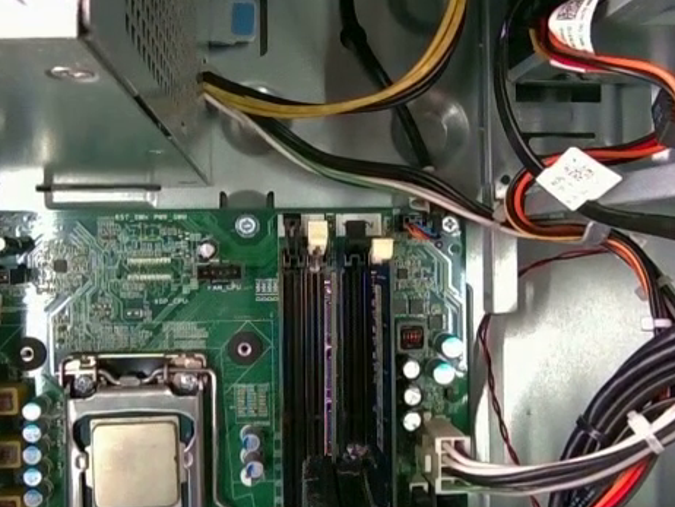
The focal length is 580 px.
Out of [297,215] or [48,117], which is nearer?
[48,117]

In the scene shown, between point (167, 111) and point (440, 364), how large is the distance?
0.435 feet

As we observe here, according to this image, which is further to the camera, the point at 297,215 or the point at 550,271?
the point at 550,271

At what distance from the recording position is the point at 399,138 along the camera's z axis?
0.723ft

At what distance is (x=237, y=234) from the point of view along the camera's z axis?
203mm

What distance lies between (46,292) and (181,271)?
4.7cm

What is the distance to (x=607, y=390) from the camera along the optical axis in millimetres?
173

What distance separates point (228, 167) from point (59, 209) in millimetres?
62

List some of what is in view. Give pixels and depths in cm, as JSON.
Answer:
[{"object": "processor socket", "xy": [132, 458], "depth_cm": 19.2}]

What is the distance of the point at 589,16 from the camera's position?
15.3 centimetres

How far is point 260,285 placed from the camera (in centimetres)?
20.4

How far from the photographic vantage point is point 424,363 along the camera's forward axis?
20.6 centimetres

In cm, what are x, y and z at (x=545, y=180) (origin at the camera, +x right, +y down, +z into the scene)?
(5.3, -1.9, 15.2)

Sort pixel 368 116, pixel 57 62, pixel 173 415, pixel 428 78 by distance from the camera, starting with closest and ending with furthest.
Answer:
pixel 57 62, pixel 428 78, pixel 173 415, pixel 368 116

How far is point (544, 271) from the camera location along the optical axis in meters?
0.233

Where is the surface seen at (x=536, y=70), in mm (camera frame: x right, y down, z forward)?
(69, -64, 206)

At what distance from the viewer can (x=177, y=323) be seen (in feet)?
0.656

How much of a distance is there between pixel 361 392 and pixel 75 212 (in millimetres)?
117
